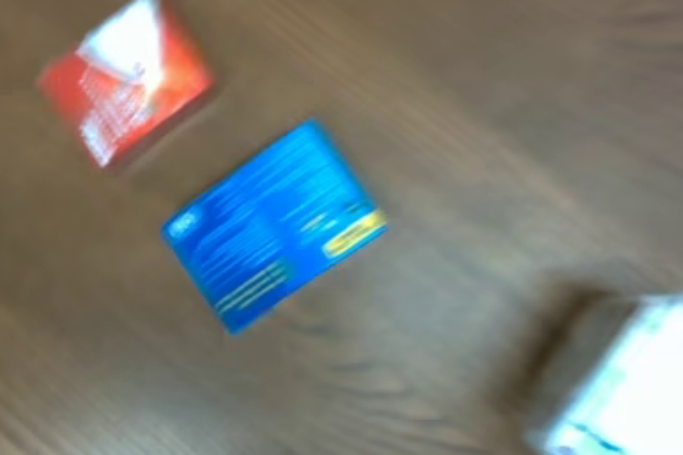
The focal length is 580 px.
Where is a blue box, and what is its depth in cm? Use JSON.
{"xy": [287, 215], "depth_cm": 34.7}
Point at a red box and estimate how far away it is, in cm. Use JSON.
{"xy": [119, 87], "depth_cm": 35.0}
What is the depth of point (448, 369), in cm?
37.0
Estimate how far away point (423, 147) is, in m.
0.367
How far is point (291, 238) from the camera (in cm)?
34.7
